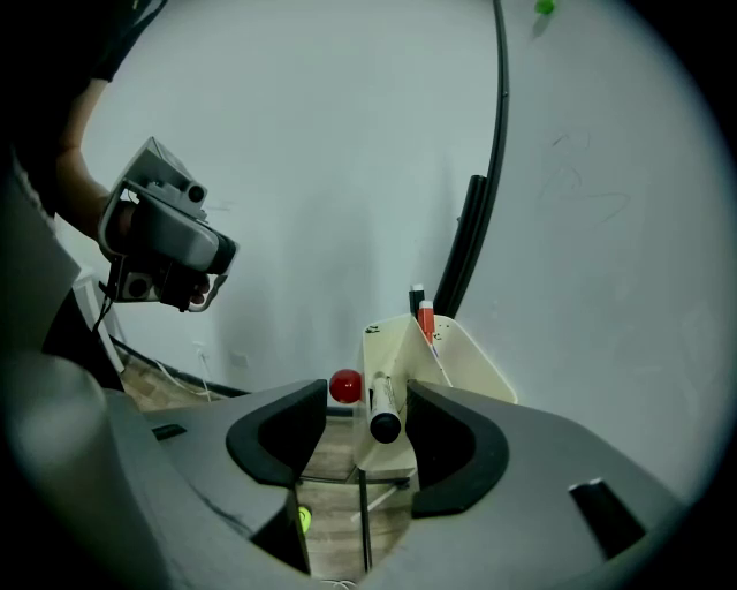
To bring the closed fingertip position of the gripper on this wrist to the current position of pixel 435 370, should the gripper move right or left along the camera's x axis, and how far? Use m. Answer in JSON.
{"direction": "right", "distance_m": 0.065}

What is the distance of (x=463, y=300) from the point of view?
0.614 feet

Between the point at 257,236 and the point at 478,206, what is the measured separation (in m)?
0.641

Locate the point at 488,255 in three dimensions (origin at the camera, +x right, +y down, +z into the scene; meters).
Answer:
(0.122, -0.040, 0.154)

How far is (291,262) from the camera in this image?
0.580 m

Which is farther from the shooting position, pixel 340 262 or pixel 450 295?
pixel 340 262

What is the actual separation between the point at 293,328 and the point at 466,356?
668 millimetres

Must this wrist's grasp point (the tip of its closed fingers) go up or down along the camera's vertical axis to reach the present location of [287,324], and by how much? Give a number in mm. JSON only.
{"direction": "down", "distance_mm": 68}

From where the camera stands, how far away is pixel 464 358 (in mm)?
159

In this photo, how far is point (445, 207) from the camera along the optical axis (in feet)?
1.787

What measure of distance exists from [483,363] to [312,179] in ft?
2.047

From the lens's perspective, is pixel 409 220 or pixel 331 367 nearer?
pixel 409 220

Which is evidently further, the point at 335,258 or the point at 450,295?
the point at 335,258

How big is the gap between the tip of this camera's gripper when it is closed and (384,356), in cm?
7.9

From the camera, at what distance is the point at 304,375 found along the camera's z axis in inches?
30.63

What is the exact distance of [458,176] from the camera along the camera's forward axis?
0.503 m

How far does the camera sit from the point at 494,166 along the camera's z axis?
14.1cm

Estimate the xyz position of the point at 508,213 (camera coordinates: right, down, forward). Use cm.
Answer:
(13.2, -7.6, 13.0)

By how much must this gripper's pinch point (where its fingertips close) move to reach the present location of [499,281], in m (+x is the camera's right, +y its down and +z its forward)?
(0.127, -0.065, 0.031)

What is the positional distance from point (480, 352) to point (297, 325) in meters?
0.664

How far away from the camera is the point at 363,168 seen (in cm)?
48.5

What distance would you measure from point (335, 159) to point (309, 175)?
99mm

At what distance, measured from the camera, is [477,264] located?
0.171 m

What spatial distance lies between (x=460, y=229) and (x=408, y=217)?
408 mm

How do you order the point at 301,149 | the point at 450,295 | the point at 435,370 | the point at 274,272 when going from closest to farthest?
the point at 435,370, the point at 450,295, the point at 301,149, the point at 274,272

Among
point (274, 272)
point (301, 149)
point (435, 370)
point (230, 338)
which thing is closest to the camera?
point (435, 370)

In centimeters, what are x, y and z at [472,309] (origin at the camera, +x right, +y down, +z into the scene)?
(11.1, 1.6, 16.9)
